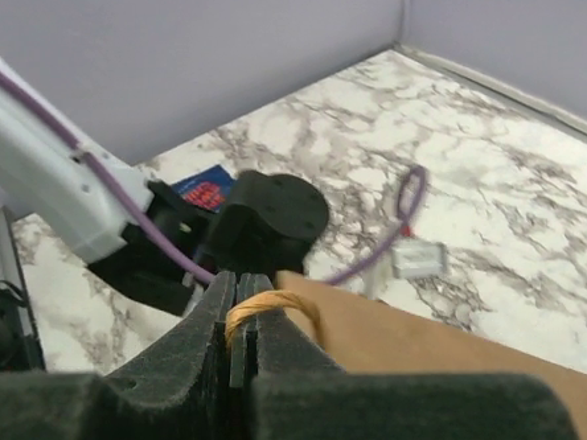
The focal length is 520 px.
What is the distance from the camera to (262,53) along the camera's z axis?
847 millimetres

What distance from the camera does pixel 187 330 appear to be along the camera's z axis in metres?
0.10

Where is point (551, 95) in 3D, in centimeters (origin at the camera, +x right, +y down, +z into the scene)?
(36.2, -17.4, 74.6)

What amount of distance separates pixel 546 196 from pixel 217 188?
403 millimetres

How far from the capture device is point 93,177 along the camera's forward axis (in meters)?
0.34

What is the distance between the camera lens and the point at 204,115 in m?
0.85

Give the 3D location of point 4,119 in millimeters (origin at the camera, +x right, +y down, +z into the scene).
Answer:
(-173, -60, 300)

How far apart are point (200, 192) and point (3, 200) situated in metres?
0.33

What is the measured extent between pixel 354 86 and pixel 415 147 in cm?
19.9

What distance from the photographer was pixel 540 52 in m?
0.73

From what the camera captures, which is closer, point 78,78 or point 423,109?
point 78,78

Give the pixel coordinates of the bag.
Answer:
(487, 352)

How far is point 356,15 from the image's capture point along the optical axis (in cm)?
90.0

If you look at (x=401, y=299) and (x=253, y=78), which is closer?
(x=401, y=299)

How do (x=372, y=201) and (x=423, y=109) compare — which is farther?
(x=423, y=109)

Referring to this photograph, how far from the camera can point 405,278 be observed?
56.7 cm

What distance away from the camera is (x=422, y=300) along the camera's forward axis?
1.781 feet

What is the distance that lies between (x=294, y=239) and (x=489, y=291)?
0.972 feet
